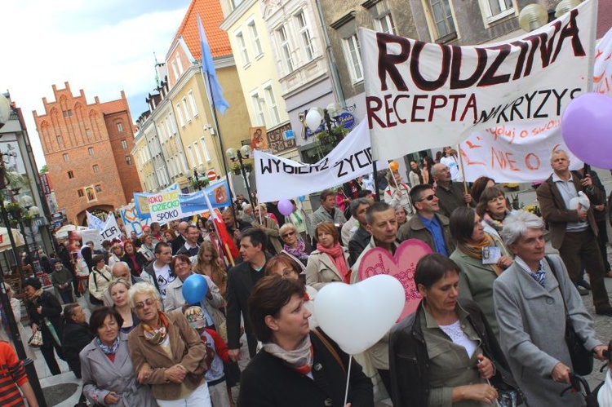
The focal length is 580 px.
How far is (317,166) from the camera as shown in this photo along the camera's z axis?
820 cm

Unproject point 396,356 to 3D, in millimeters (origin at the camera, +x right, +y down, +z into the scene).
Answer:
(480, 817, 3082)

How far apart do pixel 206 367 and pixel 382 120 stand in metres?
2.54

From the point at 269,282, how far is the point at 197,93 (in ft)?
123

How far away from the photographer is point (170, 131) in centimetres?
5091

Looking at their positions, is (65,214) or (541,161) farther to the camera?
(65,214)

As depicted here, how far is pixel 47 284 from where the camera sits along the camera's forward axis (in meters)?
20.3

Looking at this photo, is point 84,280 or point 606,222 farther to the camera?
point 84,280

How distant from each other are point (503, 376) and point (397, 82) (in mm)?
2753

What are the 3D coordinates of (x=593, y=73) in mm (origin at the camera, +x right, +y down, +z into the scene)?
(2772, -1250, 5578)

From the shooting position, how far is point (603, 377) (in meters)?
4.67

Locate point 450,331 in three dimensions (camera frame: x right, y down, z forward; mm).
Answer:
(776, 690, 3119)

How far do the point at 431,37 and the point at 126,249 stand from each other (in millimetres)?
11602

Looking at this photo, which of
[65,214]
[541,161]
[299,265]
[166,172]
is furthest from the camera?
[65,214]

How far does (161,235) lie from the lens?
16734 mm

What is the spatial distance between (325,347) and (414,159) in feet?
60.5

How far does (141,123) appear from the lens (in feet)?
221

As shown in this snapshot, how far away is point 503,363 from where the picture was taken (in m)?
3.20

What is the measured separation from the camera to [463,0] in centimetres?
1677

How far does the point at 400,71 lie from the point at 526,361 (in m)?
2.67

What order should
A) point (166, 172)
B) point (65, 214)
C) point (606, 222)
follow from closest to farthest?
point (606, 222), point (166, 172), point (65, 214)

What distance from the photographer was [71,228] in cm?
3794

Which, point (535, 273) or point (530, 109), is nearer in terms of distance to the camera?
point (535, 273)
